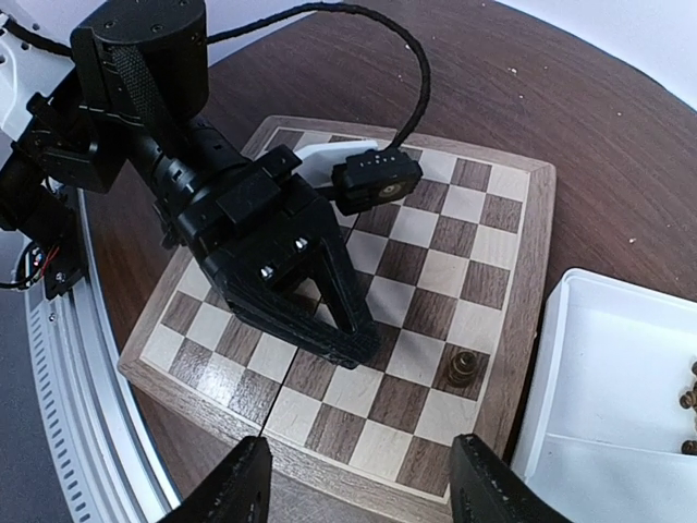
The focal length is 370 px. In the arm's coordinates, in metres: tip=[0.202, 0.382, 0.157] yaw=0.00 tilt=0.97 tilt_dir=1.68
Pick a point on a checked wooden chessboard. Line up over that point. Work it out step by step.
Checked wooden chessboard: at (449, 258)
Going straight down, the gripper lands at: (394, 458)
Gap right in the picture ≈ 0.045 m
Gap up in the picture ≈ 0.128 m
Picture right, in the arm's axes = (cos(yaw), sin(yaw)) = (cos(0.00), sin(0.00)) = (1.000, 0.000)
Picture up, in the arm's axes = (-sin(yaw), cos(yaw)) = (0.000, 1.000)
Move = gap right * picture right + gap up * picture up = 0.045 * (1.000, 0.000) + 0.128 * (0.000, 1.000) = (0.045, 0.128) m
Goal = tip + move = (0.202, 0.382) + (0.045, 0.128) = (0.247, 0.510) m
Length of the move = sqrt(0.045^2 + 0.128^2) = 0.136 m
Already lined up (within 0.02 m)? 0.136 >= 0.02, so no
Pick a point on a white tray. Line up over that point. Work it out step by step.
White tray: at (606, 425)
Going straight down, the gripper lands at: (394, 458)
Gap right in the picture ≈ 0.145 m
Gap up in the picture ≈ 0.001 m
Picture right, in the arm's axes = (cos(yaw), sin(yaw)) = (cos(0.00), sin(0.00)) = (1.000, 0.000)
Picture up, in the arm's axes = (-sin(yaw), cos(yaw)) = (0.000, 1.000)
Move = gap right * picture right + gap up * picture up = 0.145 * (1.000, 0.000) + 0.001 * (0.000, 1.000) = (0.145, 0.001) m
Goal = tip + move = (0.202, 0.382) + (0.145, 0.001) = (0.347, 0.383) m
Length of the move = sqrt(0.145^2 + 0.001^2) = 0.145 m
Already lined up (within 0.02 m)? 0.145 >= 0.02, so no
